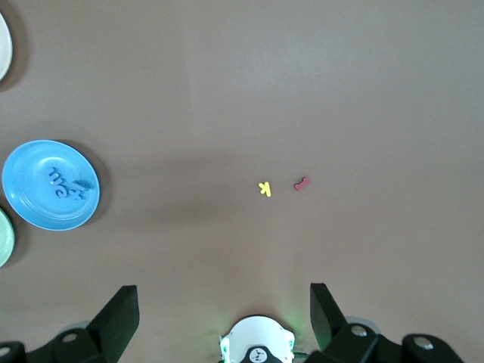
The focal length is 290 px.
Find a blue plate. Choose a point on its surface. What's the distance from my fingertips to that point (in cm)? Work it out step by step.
Where the fingertips would meet: pixel (224, 289), depth ≈ 16.4 cm
Blue plate: pixel (30, 162), depth ≈ 61.2 cm
Forward = object depth - fingertip depth = 61.2 - 16.4 = 44.8 cm
Right of the fingertips ≈ -43.9 cm
Down from the fingertips ≈ -10.2 cm
Distance = sqrt(forward^2 + right^2 + down^2) = sqrt(44.8^2 + (-43.9)^2 + (-10.2)^2) = 63.5 cm
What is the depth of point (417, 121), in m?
0.619
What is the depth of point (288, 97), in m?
0.601
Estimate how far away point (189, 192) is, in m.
0.647
